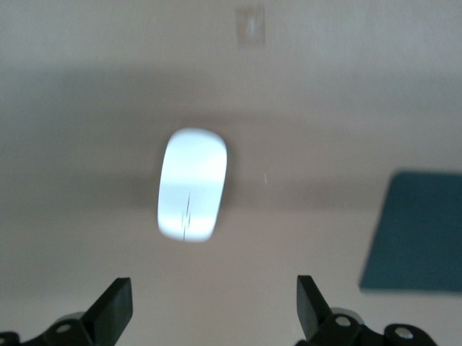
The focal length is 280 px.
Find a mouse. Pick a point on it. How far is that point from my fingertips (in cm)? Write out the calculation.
Where the fingertips would meet: at (215, 281), depth ≈ 16.4 cm
Mouse: at (193, 173), depth ≈ 26.0 cm
Ahead = object depth − fingertip depth = 26.0 − 16.4 = 9.6 cm
Right of the fingertips ≈ -2.7 cm
Down from the fingertips ≈ -6.5 cm
Distance = √(ahead² + right² + down²) = √(9.6² + (-2.7)² + (-6.5)²) = 11.9 cm
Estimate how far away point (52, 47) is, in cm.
23.0
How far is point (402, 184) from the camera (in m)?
0.29
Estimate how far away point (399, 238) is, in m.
0.31
